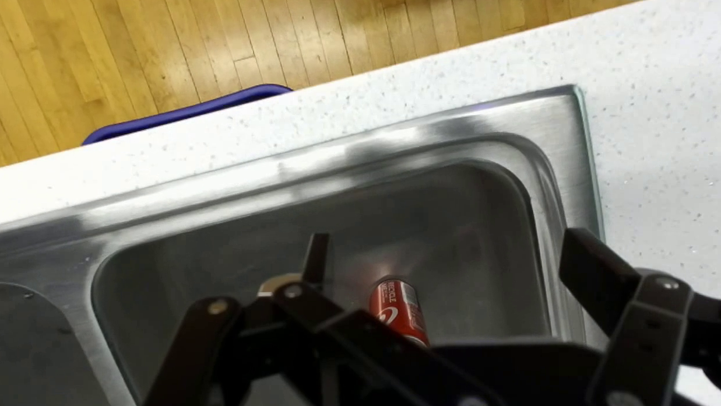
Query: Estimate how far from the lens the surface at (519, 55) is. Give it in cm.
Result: Roughly 29.3 centimetres.
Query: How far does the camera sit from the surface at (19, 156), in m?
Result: The surface at (19, 156) sits about 1.196 metres away.
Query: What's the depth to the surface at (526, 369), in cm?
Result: Looks like 8.6 centimetres.
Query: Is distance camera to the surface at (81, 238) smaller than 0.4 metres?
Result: Yes.
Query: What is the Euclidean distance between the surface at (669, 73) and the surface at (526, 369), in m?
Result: Just about 0.307 metres.
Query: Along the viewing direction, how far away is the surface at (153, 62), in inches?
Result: 43.9 inches from the camera.
